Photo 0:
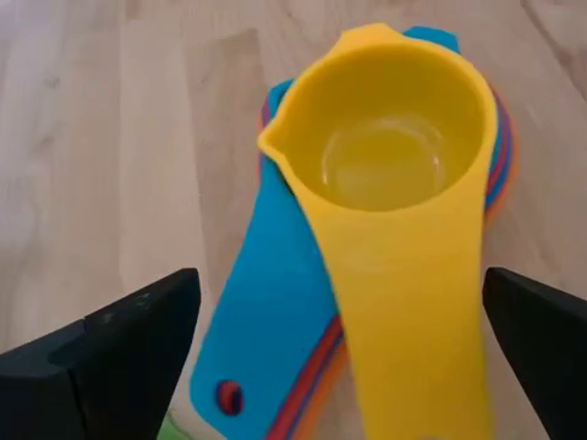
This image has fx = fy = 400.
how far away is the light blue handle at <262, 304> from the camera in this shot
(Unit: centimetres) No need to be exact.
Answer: 12 centimeters
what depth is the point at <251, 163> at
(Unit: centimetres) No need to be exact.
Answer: 20 centimeters
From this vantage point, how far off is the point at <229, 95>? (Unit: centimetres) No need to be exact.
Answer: 23 centimeters
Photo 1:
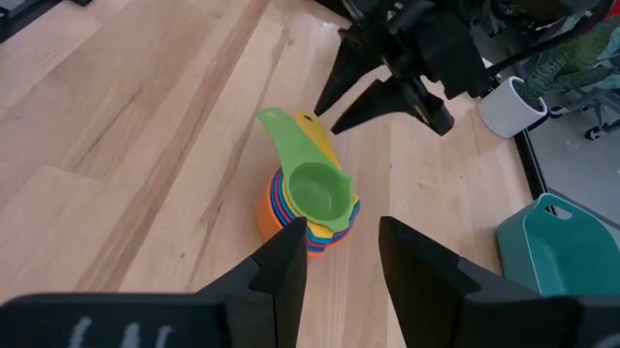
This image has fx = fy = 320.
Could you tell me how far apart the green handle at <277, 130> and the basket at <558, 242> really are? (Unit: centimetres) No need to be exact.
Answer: 44 centimeters
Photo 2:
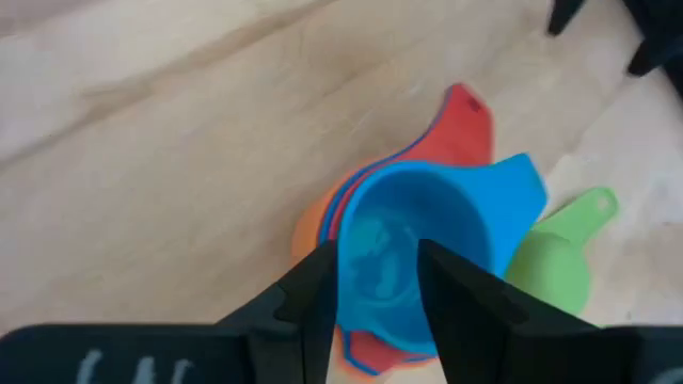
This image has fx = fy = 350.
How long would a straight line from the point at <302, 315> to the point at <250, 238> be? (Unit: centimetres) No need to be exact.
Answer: 11 centimeters
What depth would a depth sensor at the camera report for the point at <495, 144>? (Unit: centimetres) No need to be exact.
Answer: 24 centimeters
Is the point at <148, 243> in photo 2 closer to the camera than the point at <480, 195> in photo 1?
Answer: yes
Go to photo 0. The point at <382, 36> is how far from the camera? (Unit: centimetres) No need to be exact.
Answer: 12 centimeters
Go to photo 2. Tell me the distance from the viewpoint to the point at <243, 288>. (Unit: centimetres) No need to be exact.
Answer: 16 centimeters
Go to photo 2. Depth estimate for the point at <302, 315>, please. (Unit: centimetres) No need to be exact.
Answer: 6 centimeters
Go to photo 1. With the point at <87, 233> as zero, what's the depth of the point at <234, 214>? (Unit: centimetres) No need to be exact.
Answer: 6 centimeters
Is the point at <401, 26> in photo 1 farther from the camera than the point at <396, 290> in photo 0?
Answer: yes
